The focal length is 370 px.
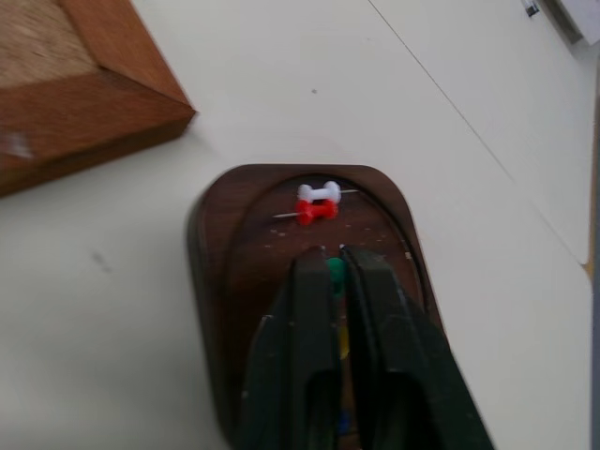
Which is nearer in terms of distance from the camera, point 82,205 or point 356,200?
point 82,205

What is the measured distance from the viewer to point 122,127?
0.094m

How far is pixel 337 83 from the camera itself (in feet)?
0.593

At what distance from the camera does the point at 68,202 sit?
0.095 m

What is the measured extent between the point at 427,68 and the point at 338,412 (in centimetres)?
23.5

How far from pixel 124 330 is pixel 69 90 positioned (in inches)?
2.44

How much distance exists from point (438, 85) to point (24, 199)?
237mm

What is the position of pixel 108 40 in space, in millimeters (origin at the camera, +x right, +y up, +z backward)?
(-51, 50, -100)

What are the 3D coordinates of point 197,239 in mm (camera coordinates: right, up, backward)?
(-27, -4, -104)

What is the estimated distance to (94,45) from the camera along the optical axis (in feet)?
0.322

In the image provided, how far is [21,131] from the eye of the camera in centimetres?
8.2

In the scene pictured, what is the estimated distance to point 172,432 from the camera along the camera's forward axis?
0.095m

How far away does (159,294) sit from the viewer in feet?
0.337

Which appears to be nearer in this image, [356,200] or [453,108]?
[356,200]

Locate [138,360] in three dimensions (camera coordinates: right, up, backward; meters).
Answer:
(-0.040, -0.035, -0.095)

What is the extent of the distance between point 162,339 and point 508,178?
0.858 feet

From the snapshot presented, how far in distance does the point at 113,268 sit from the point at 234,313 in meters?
0.034

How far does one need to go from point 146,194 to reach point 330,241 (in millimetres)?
62

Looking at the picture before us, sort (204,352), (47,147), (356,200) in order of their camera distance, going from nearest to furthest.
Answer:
(47,147)
(204,352)
(356,200)

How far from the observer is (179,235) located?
11.1cm

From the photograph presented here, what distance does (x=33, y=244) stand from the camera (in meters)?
0.088

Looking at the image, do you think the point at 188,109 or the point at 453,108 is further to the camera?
the point at 453,108

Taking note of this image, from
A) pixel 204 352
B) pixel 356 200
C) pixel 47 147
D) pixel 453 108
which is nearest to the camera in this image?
pixel 47 147
